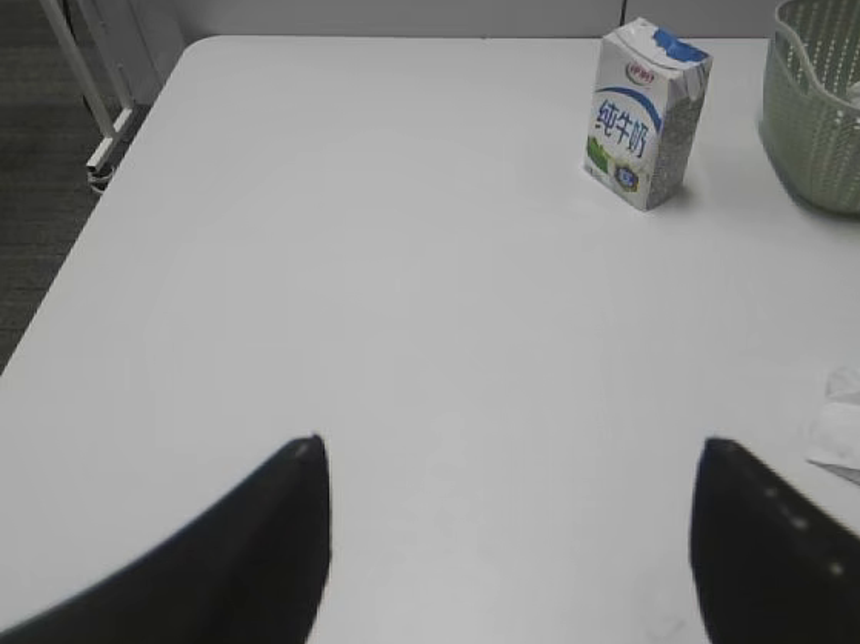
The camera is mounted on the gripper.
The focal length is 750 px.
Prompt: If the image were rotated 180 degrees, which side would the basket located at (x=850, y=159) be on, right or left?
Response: left

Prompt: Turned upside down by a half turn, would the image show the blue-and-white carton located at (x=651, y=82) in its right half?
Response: no

